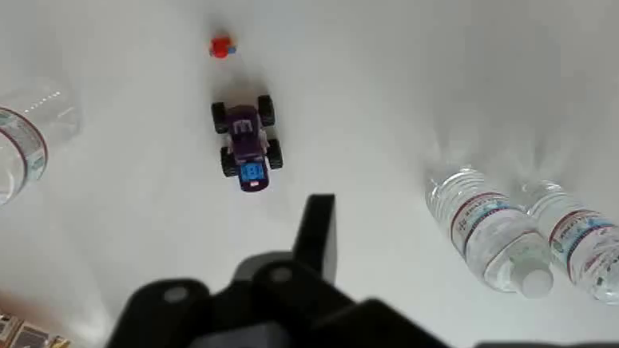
lens-to-toy truck at (x=246, y=143) distance:
506 mm.
the point at (x=450, y=306) camera depth:
619 mm.
straight-line distance the toy truck at (x=246, y=143) to the point at (x=450, y=306):
287 mm.
the point at (x=599, y=262) camera range:
448 mm.
the point at (x=10, y=120) distance from viewpoint:
425 mm.
